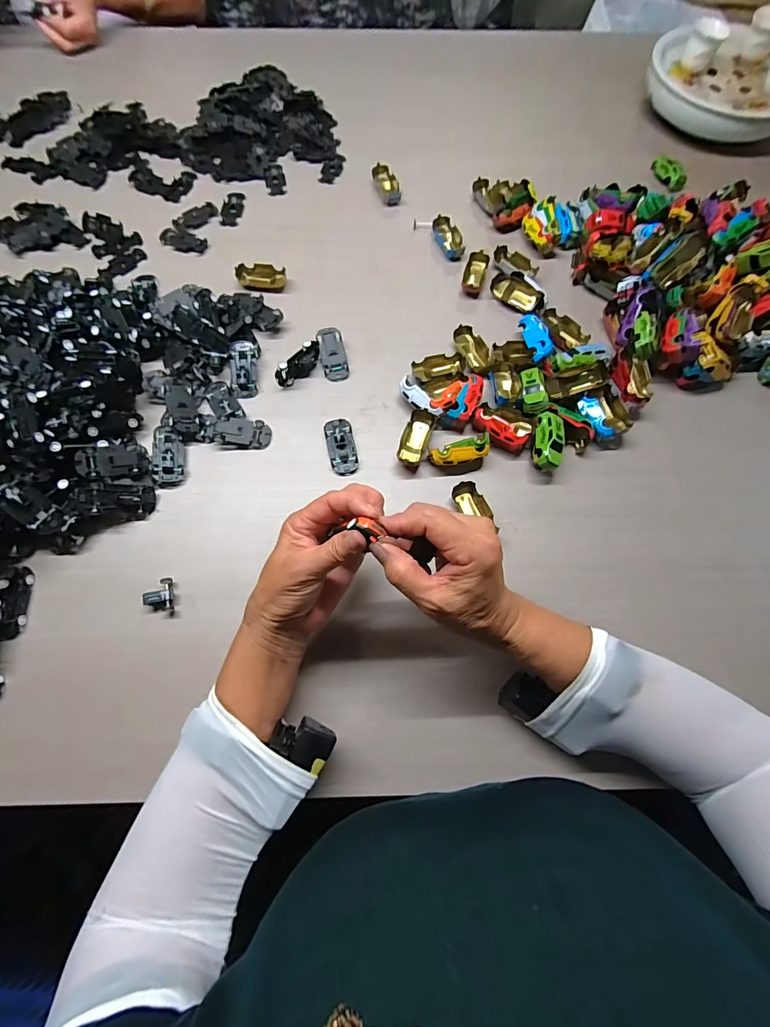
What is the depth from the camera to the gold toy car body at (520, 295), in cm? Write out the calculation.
Edge pixels: (494, 277), (542, 308)
True span across the line of sight ≈ 7.5 cm
Span in the image = sqrt((542 - 494)^2 + (308 - 277)^2) = 57 px
Focal length ≈ 410 px
Distance = focal length * true span / span in the image = 410 * 7.5 / 57 = 53.9 cm
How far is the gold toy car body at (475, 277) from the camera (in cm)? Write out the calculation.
Edge pixels: (481, 250), (469, 297)
True span across the line of sight ≈ 6.5 cm
Span in the image = sqrt((481 - 469)^2 + (297 - 250)^2) = 49 px
Distance = focal length * true span / span in the image = 410 * 6.5 / 49 = 54.4 cm
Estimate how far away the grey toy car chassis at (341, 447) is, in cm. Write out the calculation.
Edge pixels: (336, 419), (348, 476)
True span across the line of sight ≈ 6.4 cm
Span in the image = sqrt((348 - 336)^2 + (476 - 419)^2) = 58 px
Distance = focal length * true span / span in the image = 410 * 6.4 / 58 = 45.2 cm
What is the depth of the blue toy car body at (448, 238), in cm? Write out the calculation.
Edge pixels: (436, 217), (461, 259)
True span across the line of sight ≈ 6.7 cm
Span in the image = sqrt((461 - 436)^2 + (259 - 217)^2) = 49 px
Distance = focal length * true span / span in the image = 410 * 6.7 / 49 = 56.1 cm
